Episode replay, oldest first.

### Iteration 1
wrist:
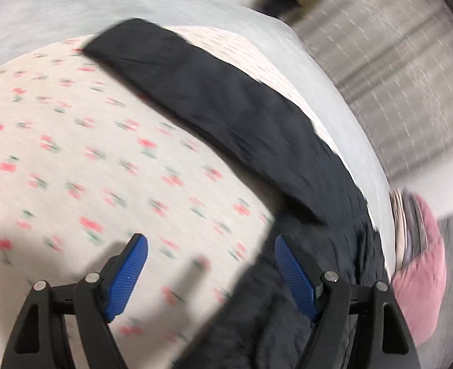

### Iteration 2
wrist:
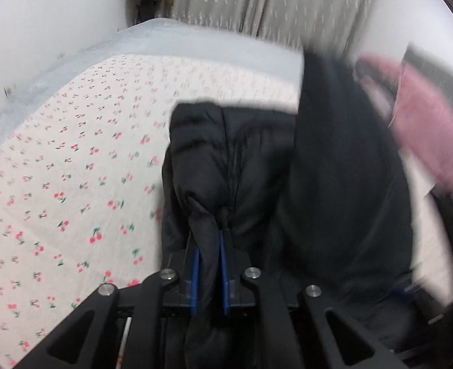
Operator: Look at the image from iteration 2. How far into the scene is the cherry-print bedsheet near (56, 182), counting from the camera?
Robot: 178 millimeters or so.
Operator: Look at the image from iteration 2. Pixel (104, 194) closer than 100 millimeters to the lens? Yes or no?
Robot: No.
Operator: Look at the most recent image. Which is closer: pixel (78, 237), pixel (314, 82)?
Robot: Closer: pixel (314, 82)
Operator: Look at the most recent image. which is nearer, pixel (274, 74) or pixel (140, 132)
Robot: Pretty sure it's pixel (140, 132).
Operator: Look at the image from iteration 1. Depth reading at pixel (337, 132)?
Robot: That's 513 millimeters.
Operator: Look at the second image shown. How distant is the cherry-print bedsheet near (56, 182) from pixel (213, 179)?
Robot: Around 206 millimeters.
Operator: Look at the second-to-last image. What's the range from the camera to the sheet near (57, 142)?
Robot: 101 millimeters from the camera.
